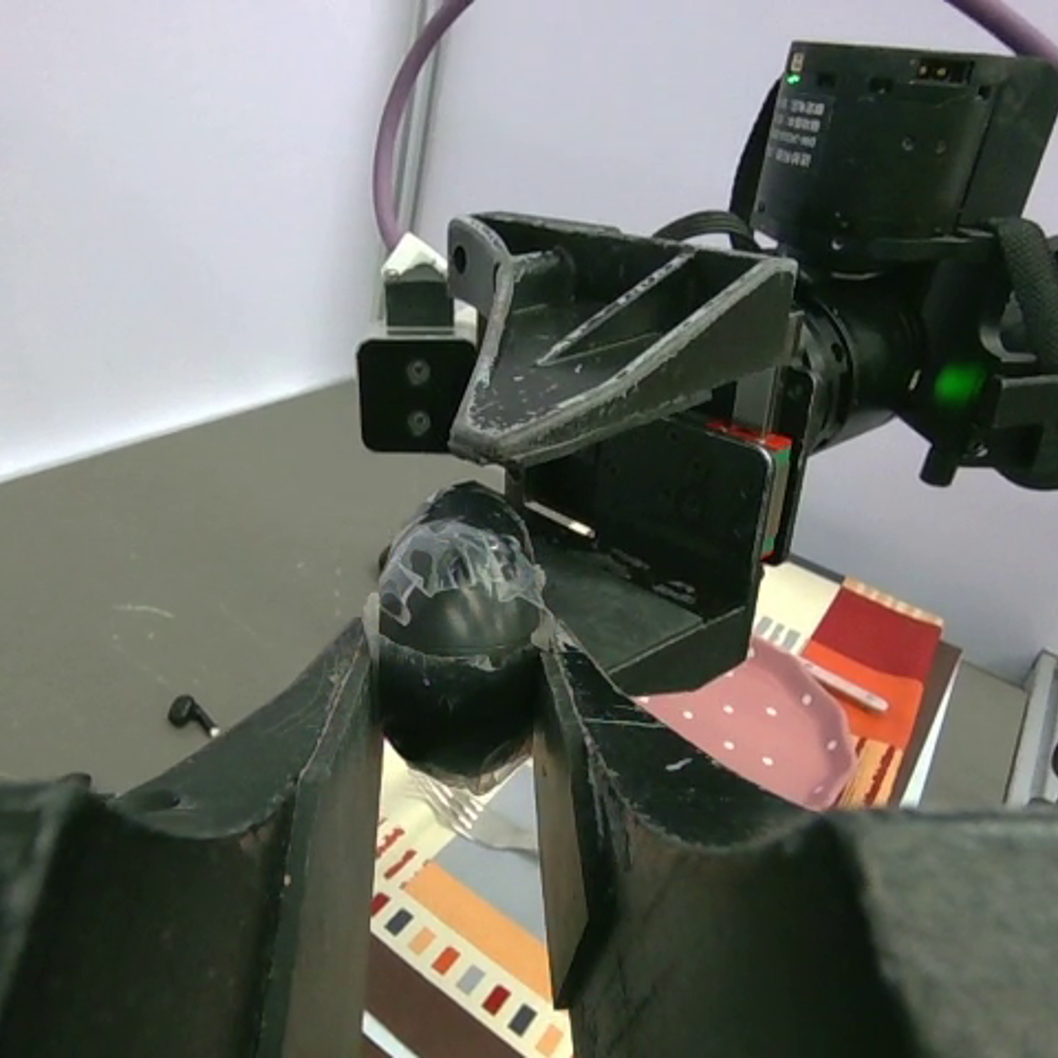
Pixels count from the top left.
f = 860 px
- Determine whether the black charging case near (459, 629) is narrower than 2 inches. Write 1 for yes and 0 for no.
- 1
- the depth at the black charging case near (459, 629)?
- It's roughly 11.5 centimetres from the lens.
